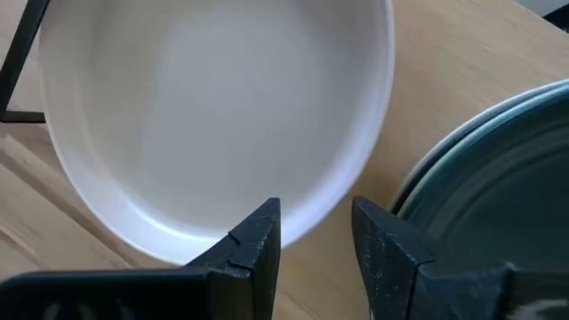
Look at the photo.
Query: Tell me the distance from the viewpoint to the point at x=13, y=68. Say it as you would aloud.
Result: one hundred fifty-four millimetres
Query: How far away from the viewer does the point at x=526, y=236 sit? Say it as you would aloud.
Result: one hundred thirty millimetres
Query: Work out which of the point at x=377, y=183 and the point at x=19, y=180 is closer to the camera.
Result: the point at x=377, y=183
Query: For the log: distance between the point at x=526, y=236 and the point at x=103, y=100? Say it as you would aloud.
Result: two hundred twenty-nine millimetres
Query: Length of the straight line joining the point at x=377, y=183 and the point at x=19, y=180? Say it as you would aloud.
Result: four hundred eighty millimetres
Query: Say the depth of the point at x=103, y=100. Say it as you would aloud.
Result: one hundred sixty-four millimetres
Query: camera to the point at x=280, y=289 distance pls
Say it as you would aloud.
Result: one hundred seventy-nine millimetres
